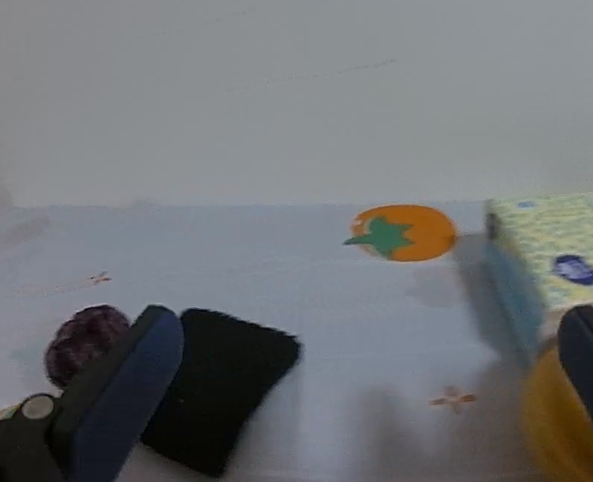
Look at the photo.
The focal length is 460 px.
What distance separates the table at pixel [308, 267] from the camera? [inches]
13.2 in
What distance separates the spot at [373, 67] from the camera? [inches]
14.1 in
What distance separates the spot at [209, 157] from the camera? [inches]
16.5 in
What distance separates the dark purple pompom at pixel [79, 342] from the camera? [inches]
8.8 in
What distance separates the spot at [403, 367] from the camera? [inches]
9.4 in
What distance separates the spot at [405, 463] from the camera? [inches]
7.2 in
